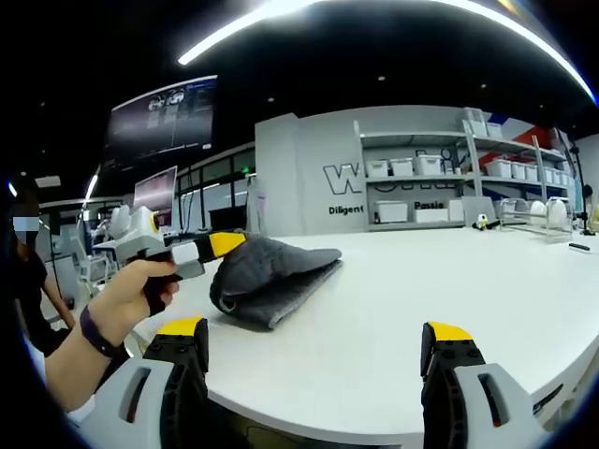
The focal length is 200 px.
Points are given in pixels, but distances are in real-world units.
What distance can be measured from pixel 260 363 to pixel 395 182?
2928 millimetres

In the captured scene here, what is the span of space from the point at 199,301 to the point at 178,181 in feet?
18.115

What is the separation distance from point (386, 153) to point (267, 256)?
2899 millimetres

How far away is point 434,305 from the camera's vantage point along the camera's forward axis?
0.236 m

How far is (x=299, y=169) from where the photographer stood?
9.716ft

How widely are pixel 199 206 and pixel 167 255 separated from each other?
4.864 m

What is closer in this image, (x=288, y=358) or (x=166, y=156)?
(x=288, y=358)

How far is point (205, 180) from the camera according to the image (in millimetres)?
4131

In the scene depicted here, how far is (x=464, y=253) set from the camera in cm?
46.9

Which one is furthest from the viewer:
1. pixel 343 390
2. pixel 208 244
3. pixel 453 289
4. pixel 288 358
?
pixel 453 289

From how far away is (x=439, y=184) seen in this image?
8.040 ft

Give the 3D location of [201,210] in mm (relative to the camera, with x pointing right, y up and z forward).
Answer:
(-2675, 576, 4242)

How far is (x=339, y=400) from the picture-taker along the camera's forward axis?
4.42 inches

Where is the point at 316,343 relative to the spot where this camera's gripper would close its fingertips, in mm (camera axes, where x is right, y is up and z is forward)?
(-6, -67, 70)

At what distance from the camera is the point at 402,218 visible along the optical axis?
7.722ft

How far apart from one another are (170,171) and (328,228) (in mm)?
2601

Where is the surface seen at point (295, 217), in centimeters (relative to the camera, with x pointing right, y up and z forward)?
(-24.9, 25.7, 294.7)

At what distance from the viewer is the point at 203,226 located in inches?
167.40

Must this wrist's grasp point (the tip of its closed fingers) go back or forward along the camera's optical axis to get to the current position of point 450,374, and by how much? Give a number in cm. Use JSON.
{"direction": "back", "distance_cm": 8.1}

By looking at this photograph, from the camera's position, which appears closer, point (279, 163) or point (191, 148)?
point (191, 148)

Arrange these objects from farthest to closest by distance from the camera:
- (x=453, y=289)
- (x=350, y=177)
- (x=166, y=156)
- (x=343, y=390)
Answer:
(x=350, y=177)
(x=166, y=156)
(x=453, y=289)
(x=343, y=390)

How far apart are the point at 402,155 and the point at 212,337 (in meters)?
3.072

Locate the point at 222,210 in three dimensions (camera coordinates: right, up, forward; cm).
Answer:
(-155.4, 42.8, 316.1)

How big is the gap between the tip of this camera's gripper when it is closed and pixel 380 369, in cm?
8.6

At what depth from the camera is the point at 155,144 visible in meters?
0.531

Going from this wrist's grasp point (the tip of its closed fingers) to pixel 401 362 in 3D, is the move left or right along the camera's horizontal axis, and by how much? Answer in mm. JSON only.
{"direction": "right", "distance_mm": 73}

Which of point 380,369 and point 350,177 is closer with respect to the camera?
point 380,369
